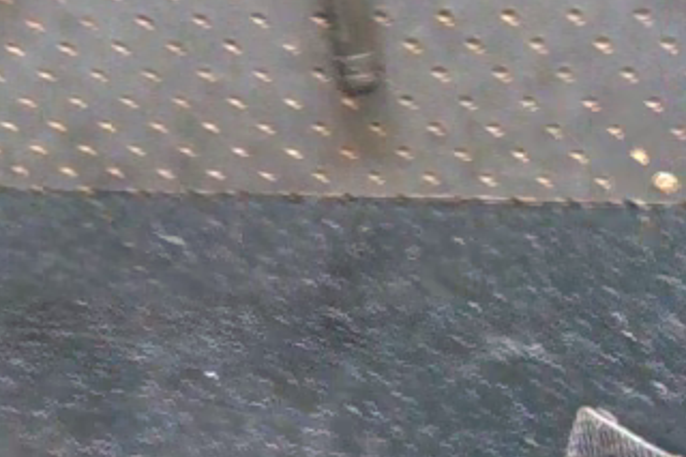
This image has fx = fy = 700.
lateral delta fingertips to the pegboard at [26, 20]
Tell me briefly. Close to 4.1 in left.
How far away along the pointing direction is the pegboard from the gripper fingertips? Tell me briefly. Around 9.7 in forward.
